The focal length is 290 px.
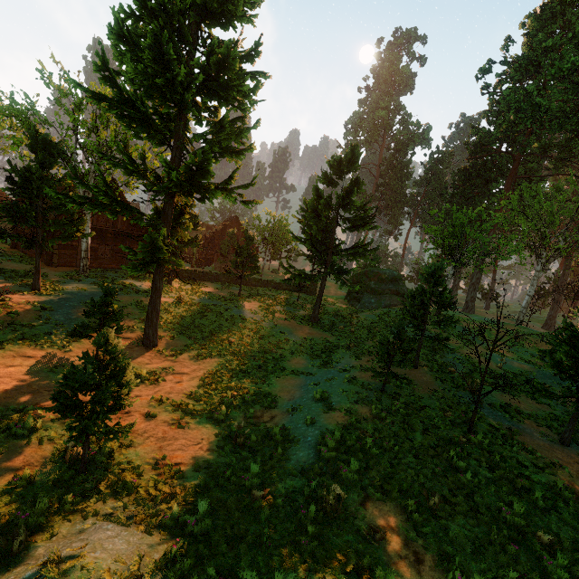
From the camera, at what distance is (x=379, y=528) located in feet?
21.4

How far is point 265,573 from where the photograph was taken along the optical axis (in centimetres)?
502

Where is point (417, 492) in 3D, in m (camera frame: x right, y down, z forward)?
(3.44, 5.45, 7.77)

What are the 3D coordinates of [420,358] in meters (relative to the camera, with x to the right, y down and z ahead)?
(8.17, 4.33, 18.09)

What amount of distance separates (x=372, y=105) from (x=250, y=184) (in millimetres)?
63762

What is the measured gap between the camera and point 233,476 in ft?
25.7

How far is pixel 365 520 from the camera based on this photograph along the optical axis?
6.70 metres

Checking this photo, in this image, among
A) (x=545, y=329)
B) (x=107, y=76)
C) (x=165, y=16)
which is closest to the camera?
(x=165, y=16)

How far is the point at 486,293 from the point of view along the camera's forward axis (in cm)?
5022

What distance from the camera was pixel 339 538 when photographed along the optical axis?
237 inches

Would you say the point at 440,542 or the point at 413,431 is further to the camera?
the point at 413,431

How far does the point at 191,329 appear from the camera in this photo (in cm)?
1864

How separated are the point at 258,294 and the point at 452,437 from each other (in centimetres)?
2330

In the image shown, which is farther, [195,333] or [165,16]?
[195,333]

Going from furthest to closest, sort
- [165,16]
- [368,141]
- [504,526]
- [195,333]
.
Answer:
[368,141], [195,333], [165,16], [504,526]

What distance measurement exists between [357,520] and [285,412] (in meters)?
5.66

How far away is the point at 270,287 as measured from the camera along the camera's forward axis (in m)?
36.8

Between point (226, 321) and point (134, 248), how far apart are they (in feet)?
48.2

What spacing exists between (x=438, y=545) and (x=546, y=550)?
254 cm

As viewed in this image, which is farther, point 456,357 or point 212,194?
point 456,357

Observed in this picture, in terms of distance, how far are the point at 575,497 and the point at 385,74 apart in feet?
248

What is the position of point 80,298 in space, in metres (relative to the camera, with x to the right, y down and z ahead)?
(-12.71, 0.58, 17.56)

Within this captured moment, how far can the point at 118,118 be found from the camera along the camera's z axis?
12539 millimetres
